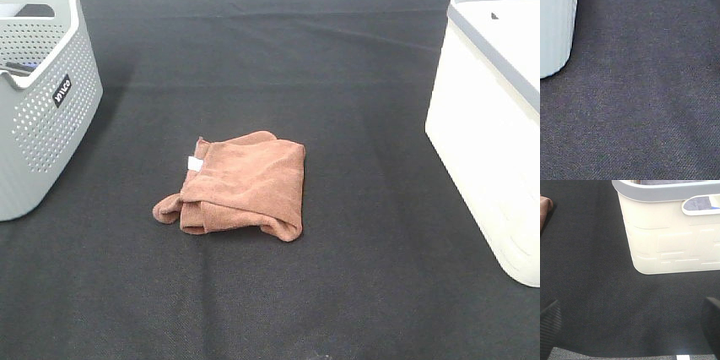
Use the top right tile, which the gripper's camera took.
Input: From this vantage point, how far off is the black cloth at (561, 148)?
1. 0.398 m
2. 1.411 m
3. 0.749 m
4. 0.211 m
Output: 1
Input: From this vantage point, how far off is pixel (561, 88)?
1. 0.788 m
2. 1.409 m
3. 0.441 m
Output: 3
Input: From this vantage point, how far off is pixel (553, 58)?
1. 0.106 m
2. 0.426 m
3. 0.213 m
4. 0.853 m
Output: 2
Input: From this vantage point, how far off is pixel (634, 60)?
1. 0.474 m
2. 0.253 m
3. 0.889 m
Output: 1
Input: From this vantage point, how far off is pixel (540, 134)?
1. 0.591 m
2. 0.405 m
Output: 2
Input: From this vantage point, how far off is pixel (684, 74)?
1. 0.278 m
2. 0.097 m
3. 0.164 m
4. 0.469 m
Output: 4
